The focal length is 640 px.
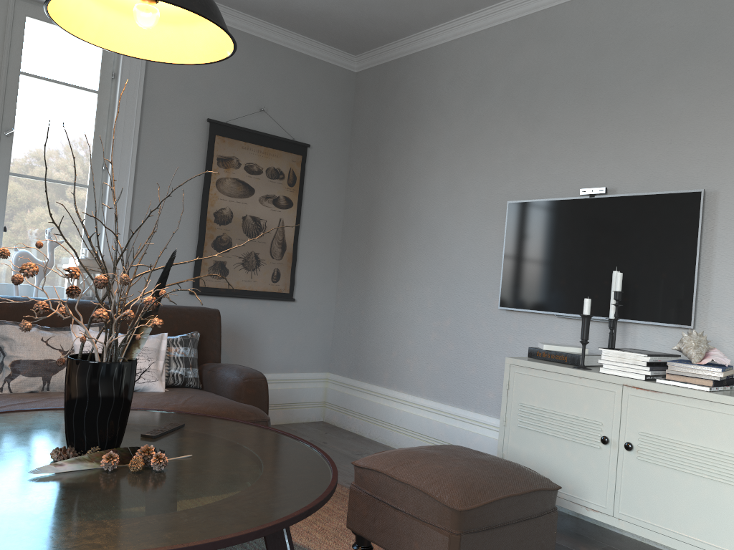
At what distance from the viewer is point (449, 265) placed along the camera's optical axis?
394 centimetres

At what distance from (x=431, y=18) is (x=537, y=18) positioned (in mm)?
715

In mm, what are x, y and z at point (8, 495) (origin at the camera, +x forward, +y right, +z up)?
(1396, -786, -493)

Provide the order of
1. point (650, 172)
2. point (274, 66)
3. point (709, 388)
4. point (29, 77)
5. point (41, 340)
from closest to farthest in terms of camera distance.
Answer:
point (709, 388)
point (41, 340)
point (650, 172)
point (29, 77)
point (274, 66)

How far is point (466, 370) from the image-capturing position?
3.76 metres

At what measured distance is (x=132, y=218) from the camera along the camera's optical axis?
384 cm

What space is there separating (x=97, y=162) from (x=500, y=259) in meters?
2.42

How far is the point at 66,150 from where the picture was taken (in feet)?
11.9

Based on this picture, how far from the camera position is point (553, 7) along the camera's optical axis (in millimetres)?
3503

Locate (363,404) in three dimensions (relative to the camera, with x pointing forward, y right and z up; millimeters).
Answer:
(4388, -27, -922)

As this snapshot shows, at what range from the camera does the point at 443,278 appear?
3965 millimetres

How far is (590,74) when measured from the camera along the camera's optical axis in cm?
328

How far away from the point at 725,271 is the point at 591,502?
3.70 feet

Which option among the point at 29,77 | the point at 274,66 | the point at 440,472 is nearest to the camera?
the point at 440,472

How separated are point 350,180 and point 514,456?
2.62m

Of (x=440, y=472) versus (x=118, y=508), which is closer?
(x=118, y=508)

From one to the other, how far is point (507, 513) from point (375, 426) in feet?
7.54

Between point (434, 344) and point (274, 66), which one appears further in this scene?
point (274, 66)

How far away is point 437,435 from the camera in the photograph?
3.83 meters

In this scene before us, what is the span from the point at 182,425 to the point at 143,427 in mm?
126

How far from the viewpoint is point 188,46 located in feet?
6.49

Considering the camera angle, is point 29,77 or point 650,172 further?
point 29,77

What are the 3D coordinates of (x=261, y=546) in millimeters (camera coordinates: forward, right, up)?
(2384, -394, -1036)
